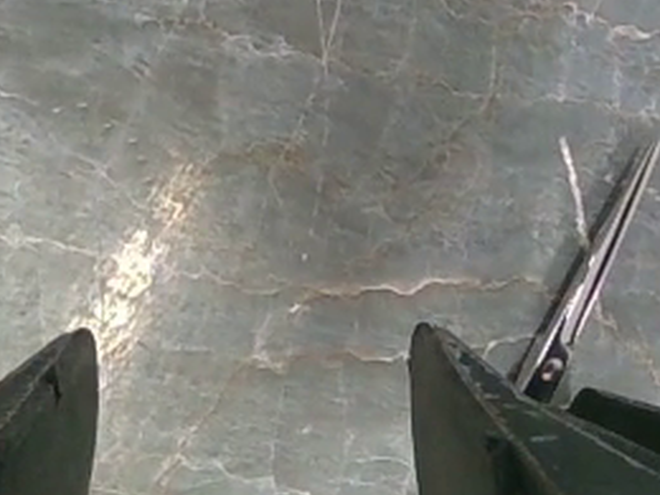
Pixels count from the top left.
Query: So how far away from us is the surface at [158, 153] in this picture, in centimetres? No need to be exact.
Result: I'd say 24 cm.
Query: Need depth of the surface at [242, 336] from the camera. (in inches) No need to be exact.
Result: About 10 in.
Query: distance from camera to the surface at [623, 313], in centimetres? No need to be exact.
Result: 31 cm.
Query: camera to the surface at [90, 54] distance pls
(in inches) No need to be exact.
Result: Roughly 9 in.
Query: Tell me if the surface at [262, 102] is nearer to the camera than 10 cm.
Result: No
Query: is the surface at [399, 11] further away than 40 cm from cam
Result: No
